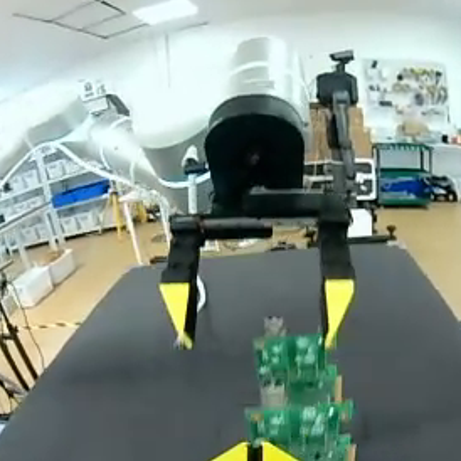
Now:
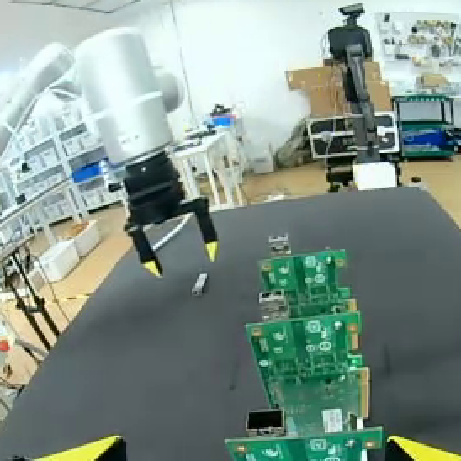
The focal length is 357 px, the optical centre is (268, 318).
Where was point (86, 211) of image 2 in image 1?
[62, 237]
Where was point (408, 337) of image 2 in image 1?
[385, 403]
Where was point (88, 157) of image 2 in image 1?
[68, 183]
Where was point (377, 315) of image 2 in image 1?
[360, 387]
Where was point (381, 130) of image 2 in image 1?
[359, 177]
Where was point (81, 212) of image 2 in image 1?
[57, 238]
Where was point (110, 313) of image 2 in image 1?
[91, 359]
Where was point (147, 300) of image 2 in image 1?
[130, 347]
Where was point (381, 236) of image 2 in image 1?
[360, 297]
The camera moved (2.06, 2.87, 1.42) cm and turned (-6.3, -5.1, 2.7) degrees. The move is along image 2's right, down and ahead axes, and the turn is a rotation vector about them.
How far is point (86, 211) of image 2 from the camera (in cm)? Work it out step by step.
Match in image 1: (62, 237)
Lens distortion: too large to triangulate
Depth by eye ≈ 431.5 cm
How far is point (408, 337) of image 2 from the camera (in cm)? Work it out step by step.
Match in image 1: (385, 403)
Lens distortion: too large to triangulate
Depth by eye ≈ 37.2 cm
